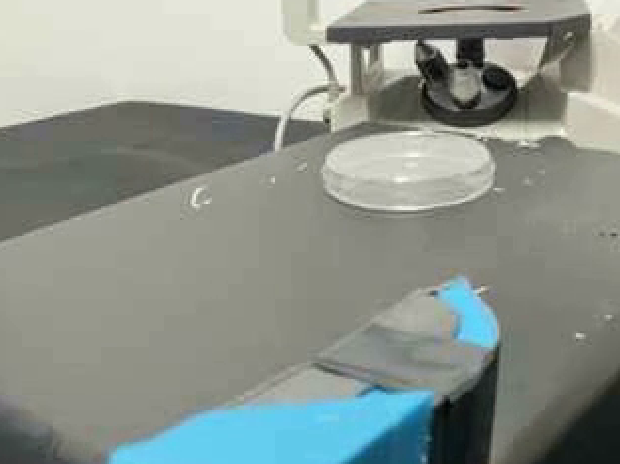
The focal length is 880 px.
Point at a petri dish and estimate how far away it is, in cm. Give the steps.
Pixel: (385, 179)
Opposite edges: (323, 172), (494, 172)
Span in the image = 494 − 323 = 171 px
Actual span ≈ 7.9 cm
Distance from the camera = focal length × actual span ÷ span in the image = 880 × 7.9 ÷ 171 = 40.7 cm
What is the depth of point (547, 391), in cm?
23.4
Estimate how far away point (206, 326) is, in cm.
27.2
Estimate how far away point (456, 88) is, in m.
0.615
